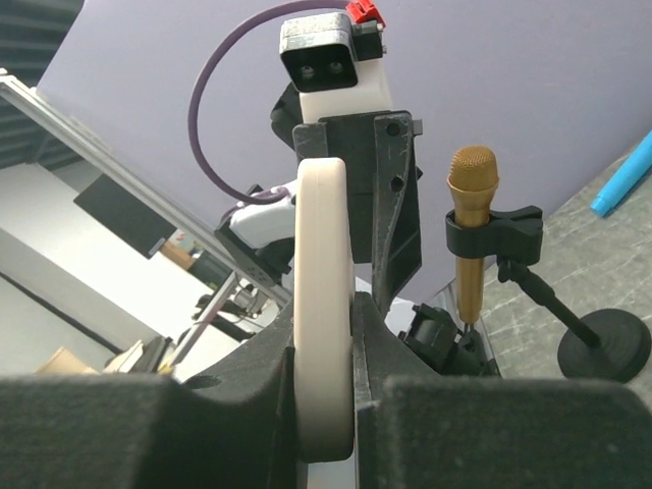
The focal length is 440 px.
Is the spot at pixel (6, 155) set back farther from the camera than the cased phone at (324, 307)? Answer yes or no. yes
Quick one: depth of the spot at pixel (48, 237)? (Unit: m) 3.31
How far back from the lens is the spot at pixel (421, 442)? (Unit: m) 0.03
